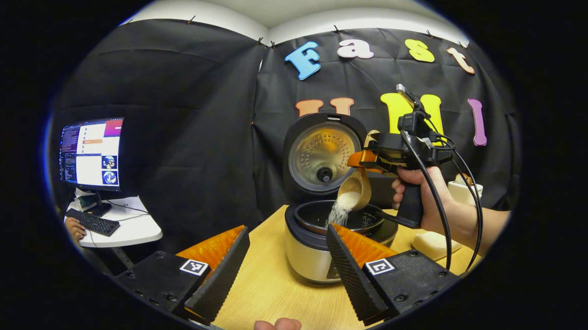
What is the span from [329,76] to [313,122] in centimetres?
63.6

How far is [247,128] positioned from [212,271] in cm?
89.9

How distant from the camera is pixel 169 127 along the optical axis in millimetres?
565

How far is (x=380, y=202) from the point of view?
0.65m

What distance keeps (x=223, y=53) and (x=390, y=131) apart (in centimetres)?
106.2

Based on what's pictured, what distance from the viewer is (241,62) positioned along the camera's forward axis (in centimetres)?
79.2

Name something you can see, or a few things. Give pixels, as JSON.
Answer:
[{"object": "small white side table", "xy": [127, 230]}, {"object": "desk", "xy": [272, 284]}, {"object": "inner pot", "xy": [322, 218]}]

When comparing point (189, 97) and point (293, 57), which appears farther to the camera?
point (293, 57)

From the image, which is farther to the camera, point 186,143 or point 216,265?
point 186,143

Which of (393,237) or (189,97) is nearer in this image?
(393,237)

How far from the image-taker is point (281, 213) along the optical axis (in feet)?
2.24

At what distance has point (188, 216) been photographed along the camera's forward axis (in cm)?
64.1

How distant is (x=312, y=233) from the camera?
235 millimetres

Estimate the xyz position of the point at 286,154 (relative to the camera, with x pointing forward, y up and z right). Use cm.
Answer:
(34.7, 2.7, -1.8)

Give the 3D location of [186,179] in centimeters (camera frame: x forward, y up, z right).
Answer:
(64.3, -8.3, -52.6)

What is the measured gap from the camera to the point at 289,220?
0.948 ft

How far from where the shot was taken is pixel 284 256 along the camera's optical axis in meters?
0.36

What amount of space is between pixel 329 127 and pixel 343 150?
7.6cm
